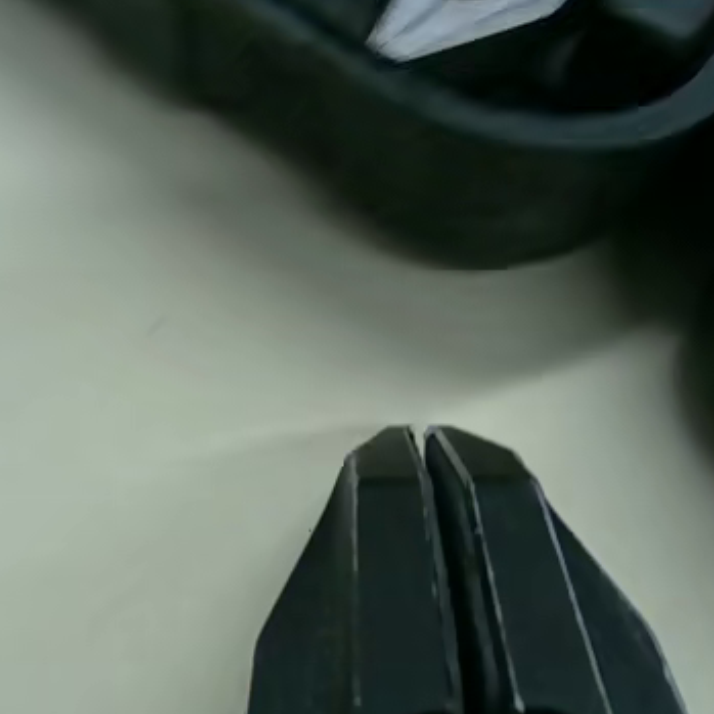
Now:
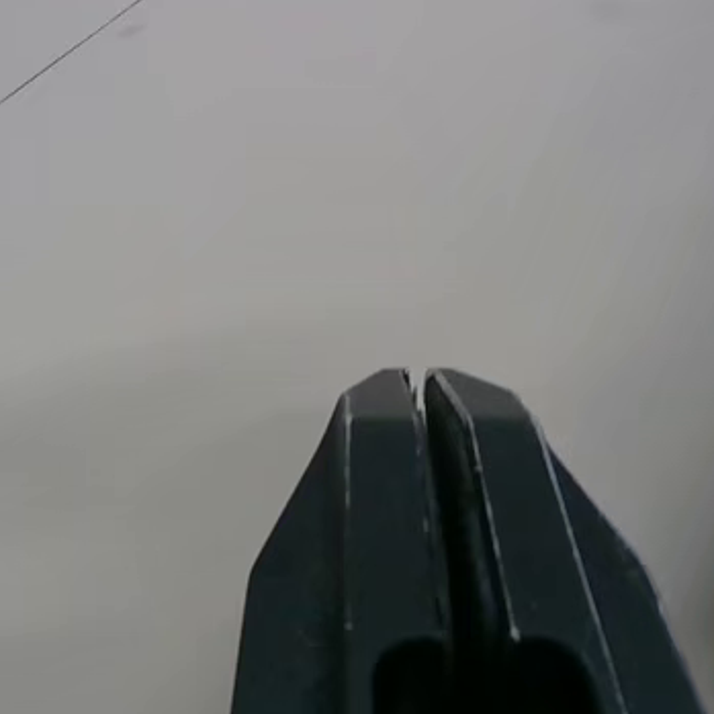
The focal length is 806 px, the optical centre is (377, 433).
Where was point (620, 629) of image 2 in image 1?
on the gripper
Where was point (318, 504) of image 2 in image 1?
on the gripper
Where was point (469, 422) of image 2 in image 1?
on the gripper
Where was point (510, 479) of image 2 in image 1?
on the gripper
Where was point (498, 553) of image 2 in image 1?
on the gripper
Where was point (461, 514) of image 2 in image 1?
on the gripper
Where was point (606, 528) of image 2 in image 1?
on the gripper
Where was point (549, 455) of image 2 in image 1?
on the gripper
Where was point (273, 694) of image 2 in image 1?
on the gripper
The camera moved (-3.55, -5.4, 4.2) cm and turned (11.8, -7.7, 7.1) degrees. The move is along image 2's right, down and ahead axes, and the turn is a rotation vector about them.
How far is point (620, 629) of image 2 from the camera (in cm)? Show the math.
Same point in image 1: it moves with the camera, so can't triangulate
Estimated depth ≈ 6.0 cm
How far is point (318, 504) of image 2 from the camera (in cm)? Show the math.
Same point in image 1: it moves with the camera, so can't triangulate
Estimated depth ≈ 6.8 cm
